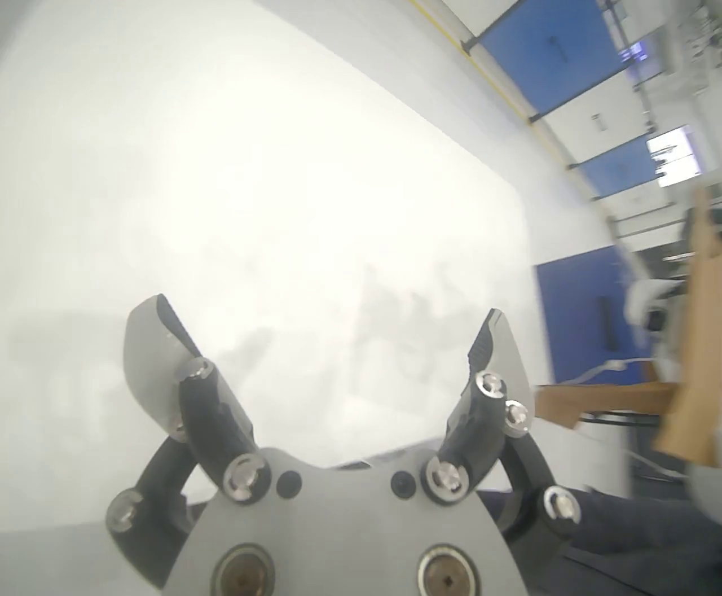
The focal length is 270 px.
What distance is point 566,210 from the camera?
12.018 ft

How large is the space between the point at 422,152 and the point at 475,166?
0.711 ft

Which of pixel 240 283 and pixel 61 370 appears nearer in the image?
pixel 61 370

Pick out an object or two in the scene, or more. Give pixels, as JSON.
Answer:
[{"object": "carton", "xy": [686, 362]}]

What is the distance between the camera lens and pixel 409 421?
36.7cm

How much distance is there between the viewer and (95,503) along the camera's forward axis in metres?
0.176

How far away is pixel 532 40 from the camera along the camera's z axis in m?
2.407

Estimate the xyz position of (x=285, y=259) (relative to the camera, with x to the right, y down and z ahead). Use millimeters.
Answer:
(-74, -43, 303)

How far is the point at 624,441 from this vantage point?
3393 millimetres

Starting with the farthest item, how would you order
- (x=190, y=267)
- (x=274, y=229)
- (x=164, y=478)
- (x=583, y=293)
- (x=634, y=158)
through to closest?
(x=634, y=158) → (x=583, y=293) → (x=274, y=229) → (x=190, y=267) → (x=164, y=478)

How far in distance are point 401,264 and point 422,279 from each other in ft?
0.162

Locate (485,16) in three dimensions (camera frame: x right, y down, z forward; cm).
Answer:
(123.2, -257.8, 225.8)

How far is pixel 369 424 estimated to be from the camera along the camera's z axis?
328 mm

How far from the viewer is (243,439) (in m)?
0.069

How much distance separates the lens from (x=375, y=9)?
181.9cm

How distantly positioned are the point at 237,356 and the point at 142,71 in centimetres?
29.7

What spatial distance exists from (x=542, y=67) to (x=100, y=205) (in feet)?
13.405

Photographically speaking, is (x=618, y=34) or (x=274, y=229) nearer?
(x=274, y=229)
